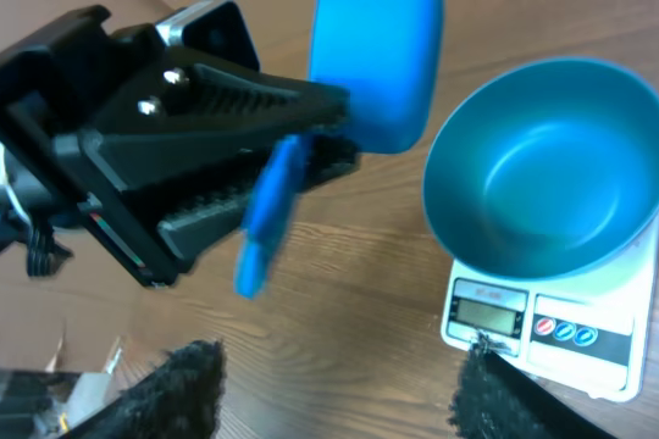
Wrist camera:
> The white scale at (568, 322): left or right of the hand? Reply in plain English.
Relative to the end effector, the white scale at (568, 322) falls on the right.
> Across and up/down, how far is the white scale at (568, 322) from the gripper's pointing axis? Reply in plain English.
The sideways and vertical offset from the gripper's axis to the white scale at (568, 322) is 17.0 cm to the right and 13.0 cm down.
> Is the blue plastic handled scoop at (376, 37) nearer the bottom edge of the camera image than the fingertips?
No.
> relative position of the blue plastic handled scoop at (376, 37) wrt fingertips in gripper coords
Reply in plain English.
To bring the fingertips to the blue plastic handled scoop at (376, 37), the gripper must move 1.0 cm to the right, 7.1 cm up and 9.0 cm forward.
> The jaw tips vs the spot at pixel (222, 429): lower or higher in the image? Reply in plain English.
In the image, the jaw tips appear higher than the spot at pixel (222, 429).
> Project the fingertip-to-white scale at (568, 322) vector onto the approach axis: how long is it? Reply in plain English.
The approach-axis offset between the TCP and the white scale at (568, 322) is 17.3 cm.
